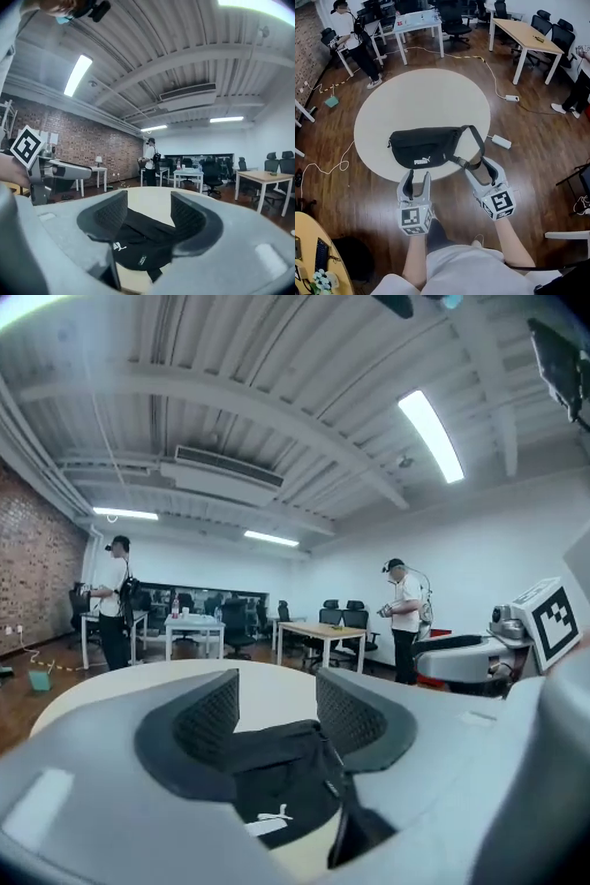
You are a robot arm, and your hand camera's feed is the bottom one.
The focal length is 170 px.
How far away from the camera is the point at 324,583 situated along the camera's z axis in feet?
13.830

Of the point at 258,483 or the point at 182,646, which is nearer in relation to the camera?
the point at 258,483

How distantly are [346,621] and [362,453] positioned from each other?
2649 mm

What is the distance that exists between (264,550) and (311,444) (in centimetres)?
303.4

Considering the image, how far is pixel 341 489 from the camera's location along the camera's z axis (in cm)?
262.2

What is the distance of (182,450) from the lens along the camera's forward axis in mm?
1366

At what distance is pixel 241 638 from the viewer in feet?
9.134

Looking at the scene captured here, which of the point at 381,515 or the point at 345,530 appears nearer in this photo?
the point at 381,515

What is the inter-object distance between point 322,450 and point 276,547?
307.1cm

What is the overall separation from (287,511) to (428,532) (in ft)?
8.106

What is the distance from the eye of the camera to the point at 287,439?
167.0 cm

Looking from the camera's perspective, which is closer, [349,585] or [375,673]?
[375,673]

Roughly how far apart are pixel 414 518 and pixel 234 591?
426.4 centimetres

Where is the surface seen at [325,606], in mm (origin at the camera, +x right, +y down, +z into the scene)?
(584, 318, 3293)

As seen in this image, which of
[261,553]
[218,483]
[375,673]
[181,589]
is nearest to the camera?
[218,483]

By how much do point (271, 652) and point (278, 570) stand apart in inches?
95.79

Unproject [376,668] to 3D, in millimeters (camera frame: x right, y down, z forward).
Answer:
(1435, 1378, 2793)

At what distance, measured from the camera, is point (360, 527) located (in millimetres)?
3305

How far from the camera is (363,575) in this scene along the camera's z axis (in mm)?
3352

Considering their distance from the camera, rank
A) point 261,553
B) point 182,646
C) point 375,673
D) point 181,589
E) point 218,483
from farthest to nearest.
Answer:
point 261,553, point 181,589, point 182,646, point 375,673, point 218,483

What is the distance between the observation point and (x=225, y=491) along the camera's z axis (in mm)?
2162

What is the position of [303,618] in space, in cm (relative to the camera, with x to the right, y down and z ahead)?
(23.3, 74.7, 456.1)

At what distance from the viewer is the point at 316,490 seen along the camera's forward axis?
8.875 ft
